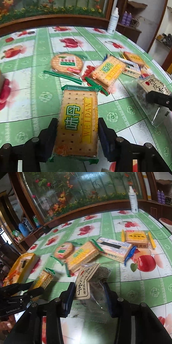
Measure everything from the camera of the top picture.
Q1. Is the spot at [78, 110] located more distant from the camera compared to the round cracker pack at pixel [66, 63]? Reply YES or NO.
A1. NO

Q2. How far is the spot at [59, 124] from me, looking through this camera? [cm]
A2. 10 centimetres

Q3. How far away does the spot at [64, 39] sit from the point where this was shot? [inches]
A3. 14 inches

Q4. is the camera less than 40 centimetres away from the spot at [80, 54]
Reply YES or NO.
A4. YES

